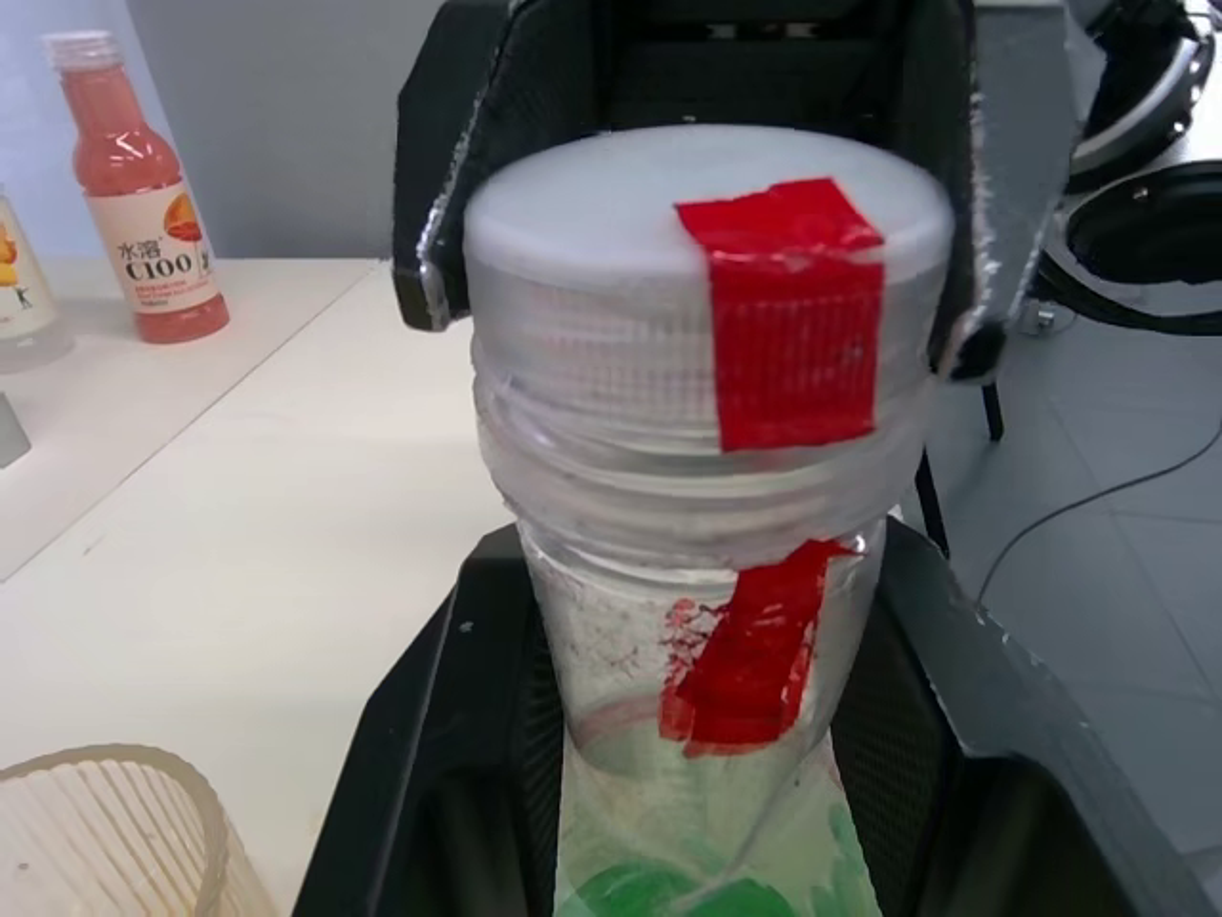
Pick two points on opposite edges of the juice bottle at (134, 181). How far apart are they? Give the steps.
Actual span ≈ 6.2 cm
Opposite edges: (88, 200), (178, 164)
Span in the image = √((178 − 88)² + (200 − 164)²) = 97 px
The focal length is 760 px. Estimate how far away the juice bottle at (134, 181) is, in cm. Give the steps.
Distance from the camera = focal length × actual span / span in the image = 760 × 6.2 / 97 = 48.6 cm
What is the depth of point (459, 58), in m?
0.066
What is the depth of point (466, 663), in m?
0.061
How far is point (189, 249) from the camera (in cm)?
53.2
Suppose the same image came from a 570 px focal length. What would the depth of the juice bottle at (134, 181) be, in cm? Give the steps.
Distance from the camera = focal length × actual span / span in the image = 570 × 6.2 / 97 = 36.4 cm
